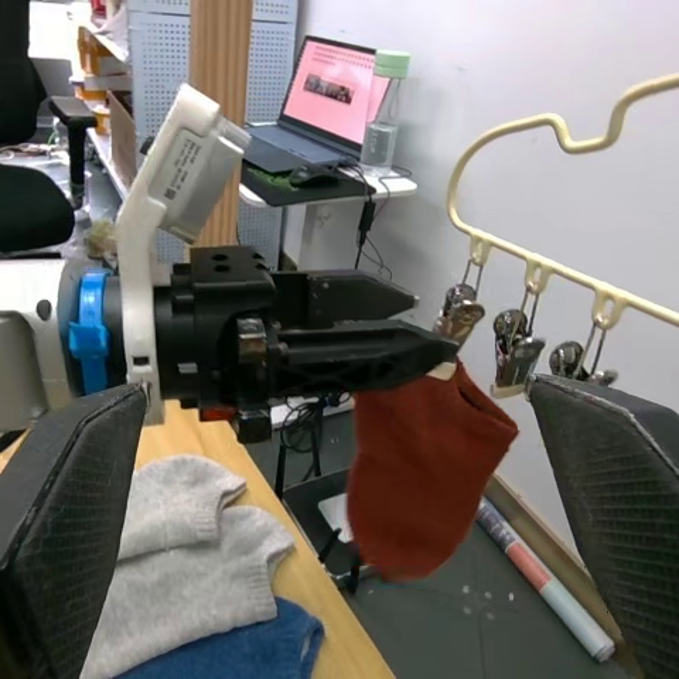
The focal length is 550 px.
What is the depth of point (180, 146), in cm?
17.3
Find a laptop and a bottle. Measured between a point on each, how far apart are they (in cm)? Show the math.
Laptop: pixel (334, 95), depth ≈ 135.9 cm
Bottle: pixel (391, 70), depth ≈ 120.2 cm
Offset in the image plane ≈ 11.3 cm
Depth offset = 135.9 − 120.2 = 15.7 cm
Total distance = √(offset in the image plane² + depth offset²) = √(11.3² + 15.7²) = 19.3 cm
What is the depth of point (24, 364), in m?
0.190
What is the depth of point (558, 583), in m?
1.103
